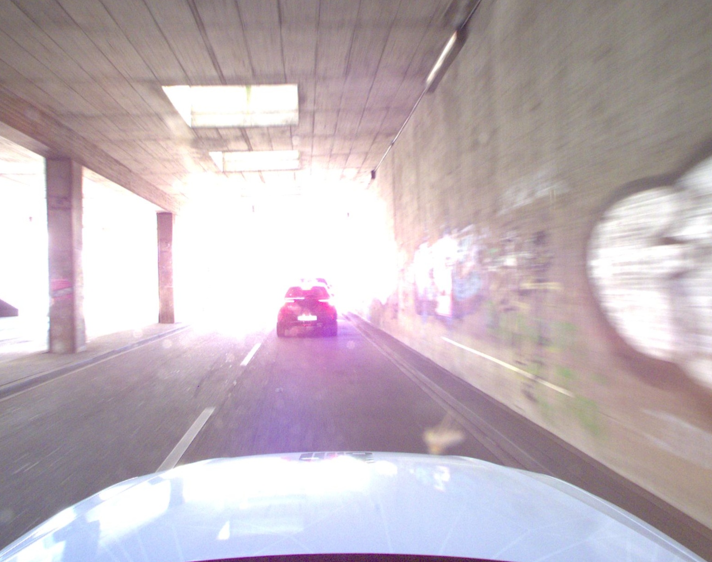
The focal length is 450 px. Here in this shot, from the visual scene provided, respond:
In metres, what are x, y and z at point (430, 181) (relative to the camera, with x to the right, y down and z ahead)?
(1.31, -1.75, 8.02)

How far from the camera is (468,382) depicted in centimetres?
643

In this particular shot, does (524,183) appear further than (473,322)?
No

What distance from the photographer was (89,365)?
27.1ft

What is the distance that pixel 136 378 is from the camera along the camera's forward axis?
708 centimetres

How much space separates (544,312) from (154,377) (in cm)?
597

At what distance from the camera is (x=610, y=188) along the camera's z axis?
3435mm

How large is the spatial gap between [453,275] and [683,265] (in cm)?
413

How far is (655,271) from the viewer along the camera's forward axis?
9.83 feet

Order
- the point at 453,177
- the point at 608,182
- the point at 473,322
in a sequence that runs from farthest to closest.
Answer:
the point at 453,177, the point at 473,322, the point at 608,182

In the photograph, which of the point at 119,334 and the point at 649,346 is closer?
the point at 649,346

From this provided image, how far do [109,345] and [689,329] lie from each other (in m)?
10.8

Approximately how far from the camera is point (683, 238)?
279 centimetres

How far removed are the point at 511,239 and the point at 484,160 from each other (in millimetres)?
1215

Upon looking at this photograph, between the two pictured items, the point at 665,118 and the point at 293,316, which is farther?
the point at 293,316

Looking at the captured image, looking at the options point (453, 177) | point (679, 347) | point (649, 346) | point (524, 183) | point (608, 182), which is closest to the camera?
point (679, 347)

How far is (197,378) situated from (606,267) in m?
6.04

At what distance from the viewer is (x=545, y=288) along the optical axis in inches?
170

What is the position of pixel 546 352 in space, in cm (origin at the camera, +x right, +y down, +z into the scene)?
(179, 67, 436)

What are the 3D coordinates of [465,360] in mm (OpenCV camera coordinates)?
(1549, 1136, 6512)

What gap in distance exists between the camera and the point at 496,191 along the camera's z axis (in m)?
5.34

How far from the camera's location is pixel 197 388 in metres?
6.45

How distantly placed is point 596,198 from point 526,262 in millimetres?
1215
